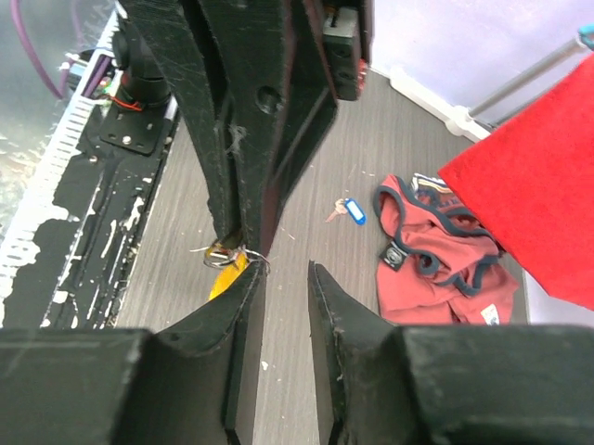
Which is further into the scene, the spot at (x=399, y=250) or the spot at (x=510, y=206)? the spot at (x=399, y=250)
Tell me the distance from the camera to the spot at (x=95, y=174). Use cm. ~46.3 cm
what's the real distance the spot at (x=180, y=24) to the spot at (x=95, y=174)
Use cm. ~42.9 cm
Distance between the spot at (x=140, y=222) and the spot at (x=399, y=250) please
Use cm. ~38.8 cm
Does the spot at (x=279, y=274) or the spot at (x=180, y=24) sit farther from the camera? the spot at (x=279, y=274)
